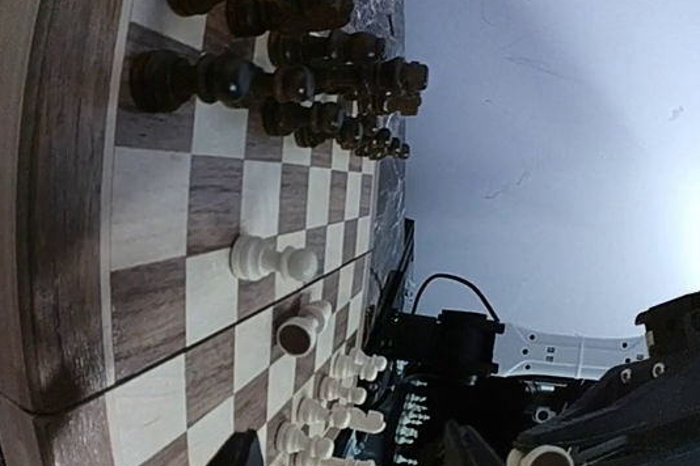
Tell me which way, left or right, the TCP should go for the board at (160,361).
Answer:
Confirmed: left.
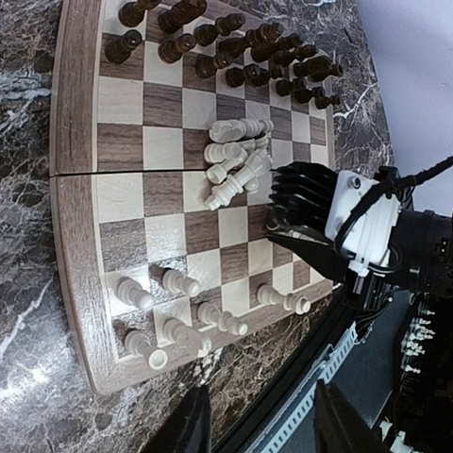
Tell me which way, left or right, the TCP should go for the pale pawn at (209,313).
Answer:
Confirmed: left.
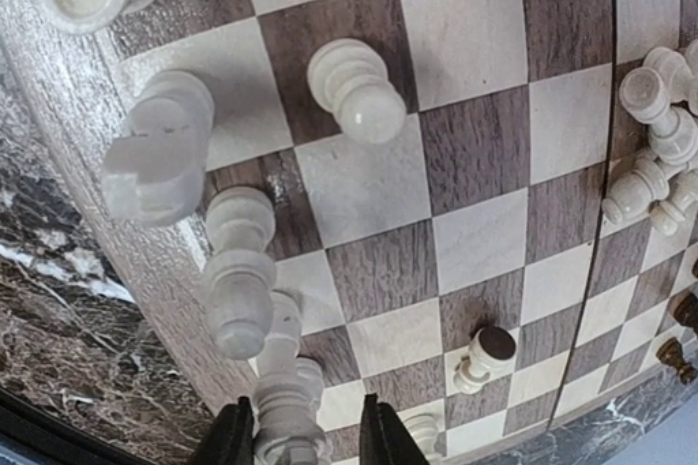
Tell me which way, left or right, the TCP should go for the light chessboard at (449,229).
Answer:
Confirmed: right.
